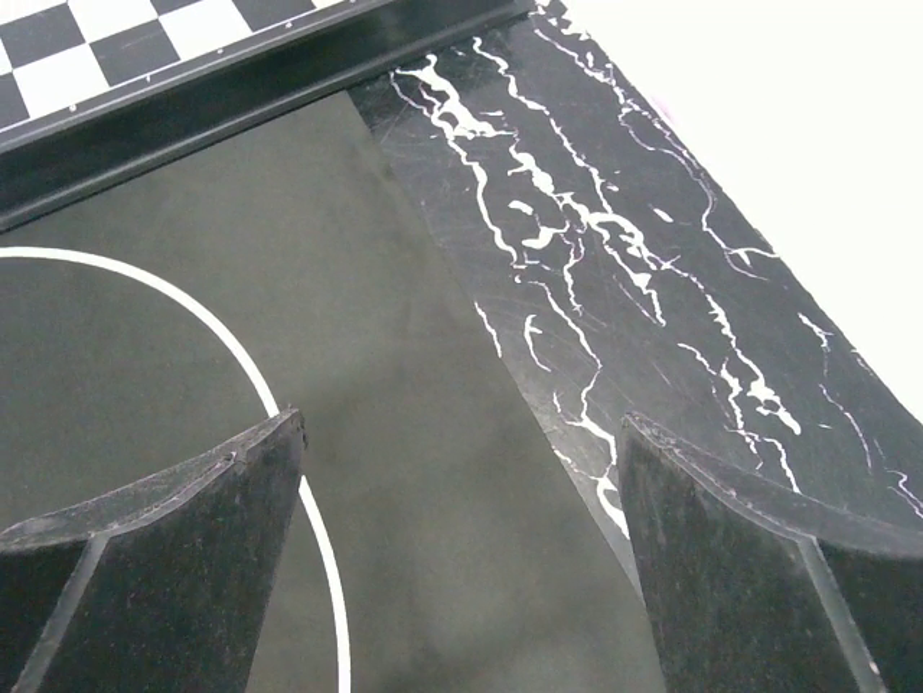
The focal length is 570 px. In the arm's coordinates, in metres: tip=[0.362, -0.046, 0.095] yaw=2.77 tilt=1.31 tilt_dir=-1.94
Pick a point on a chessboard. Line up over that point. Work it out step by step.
Chessboard: pixel (143, 45)
Where the gripper would land: (459, 491)
Error right in the image ≈ -0.154 m
Error up in the image ≈ 0.203 m
Image right, in the arm's axes = (cos(yaw), sin(yaw)) = (cos(2.77), sin(2.77)) = (-0.932, 0.363)
Image up, in the arm's axes = (-sin(yaw), cos(yaw)) = (-0.363, -0.932)
Move = error right × image right + error up × image up = -0.154 × (-0.932, 0.363) + 0.203 × (-0.363, -0.932) = (0.070, -0.245) m
New position = tip + move = (0.362, -0.046) + (0.070, -0.245) = (0.432, -0.291) m
Length of the move = √(0.070² + (-0.245)²) = 0.255 m
Lined up already (within 0.02 m)? 0.255 ≥ 0.02, so no
